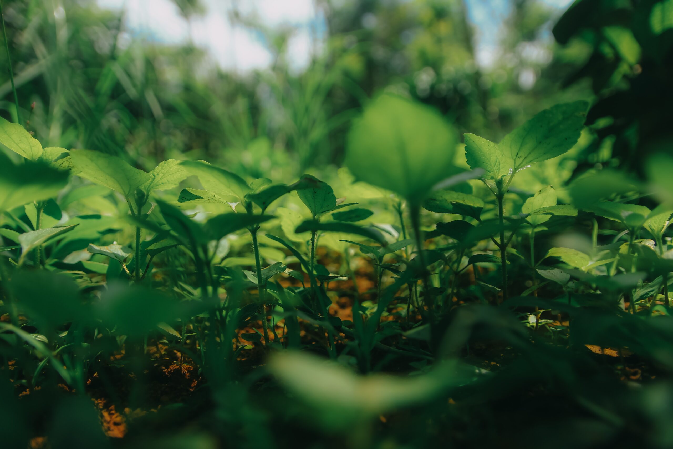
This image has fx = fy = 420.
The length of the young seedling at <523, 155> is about nine centimetres.
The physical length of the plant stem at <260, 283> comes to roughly five centimetres.
